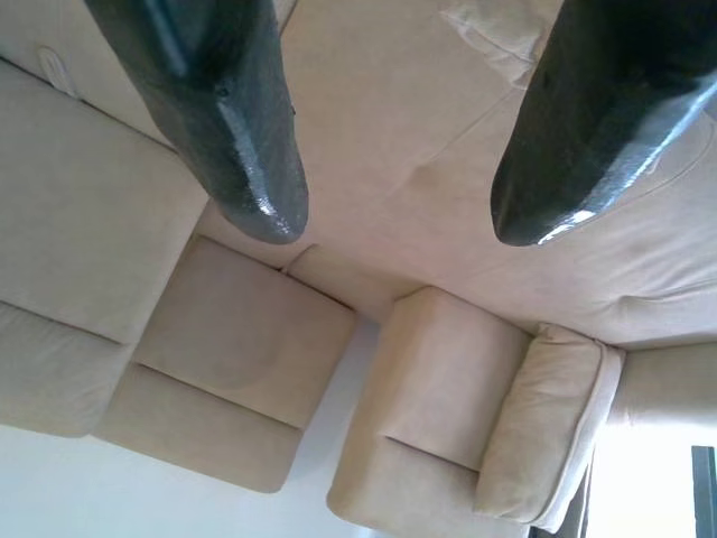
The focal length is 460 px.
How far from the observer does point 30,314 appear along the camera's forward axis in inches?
35.15

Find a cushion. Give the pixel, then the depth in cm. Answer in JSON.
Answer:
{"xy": [549, 426], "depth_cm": 103.1}

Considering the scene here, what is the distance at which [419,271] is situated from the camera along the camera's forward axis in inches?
41.48

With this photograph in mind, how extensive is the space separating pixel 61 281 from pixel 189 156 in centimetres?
103.6

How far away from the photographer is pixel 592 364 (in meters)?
1.031

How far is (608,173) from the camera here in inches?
2.62

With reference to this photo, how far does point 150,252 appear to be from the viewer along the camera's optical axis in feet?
3.149

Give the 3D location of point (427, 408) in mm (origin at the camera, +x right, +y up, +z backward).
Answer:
(147, -312, -973)

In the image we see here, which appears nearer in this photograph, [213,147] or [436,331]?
[213,147]

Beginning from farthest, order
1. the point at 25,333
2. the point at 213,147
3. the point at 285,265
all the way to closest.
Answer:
the point at 285,265
the point at 25,333
the point at 213,147

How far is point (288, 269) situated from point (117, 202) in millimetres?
469

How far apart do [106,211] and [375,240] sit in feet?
1.845

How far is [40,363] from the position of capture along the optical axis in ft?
2.760

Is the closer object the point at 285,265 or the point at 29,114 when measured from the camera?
the point at 29,114

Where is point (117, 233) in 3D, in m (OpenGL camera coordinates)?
(-0.501, 0.061, -0.938)

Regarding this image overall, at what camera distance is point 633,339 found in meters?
1.005

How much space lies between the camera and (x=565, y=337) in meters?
1.054

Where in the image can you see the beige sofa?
(448, 168)
